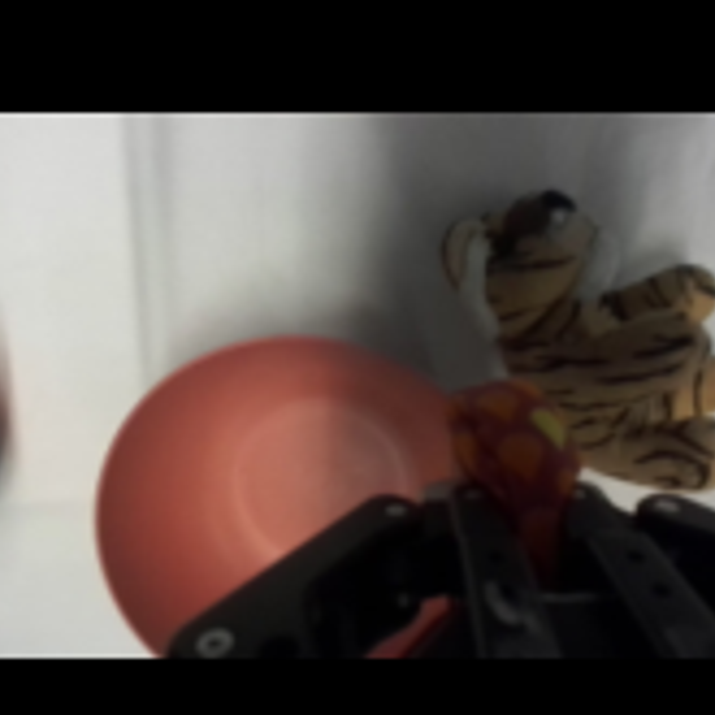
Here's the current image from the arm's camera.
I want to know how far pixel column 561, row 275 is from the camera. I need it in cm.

Approximately 19.8 cm.

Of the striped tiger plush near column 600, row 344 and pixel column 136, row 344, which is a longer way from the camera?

The farther one is pixel column 136, row 344.

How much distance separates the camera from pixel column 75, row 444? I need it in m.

Approximately 0.289 m.

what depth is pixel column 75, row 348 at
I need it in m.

0.279 m, roughly.

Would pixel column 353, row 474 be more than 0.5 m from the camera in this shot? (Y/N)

N

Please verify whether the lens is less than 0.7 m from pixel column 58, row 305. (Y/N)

Y

